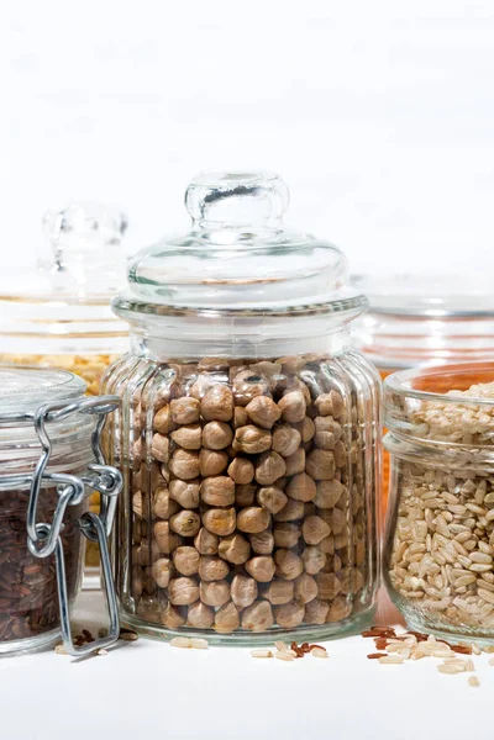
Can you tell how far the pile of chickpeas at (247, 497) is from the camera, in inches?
~22 inches
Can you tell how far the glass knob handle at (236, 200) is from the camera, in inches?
~23 inches
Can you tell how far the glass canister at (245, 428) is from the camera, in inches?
~22 inches
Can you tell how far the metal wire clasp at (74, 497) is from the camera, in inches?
~22 inches
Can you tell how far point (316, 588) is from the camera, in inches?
~23 inches
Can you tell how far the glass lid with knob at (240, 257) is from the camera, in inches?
~23 inches
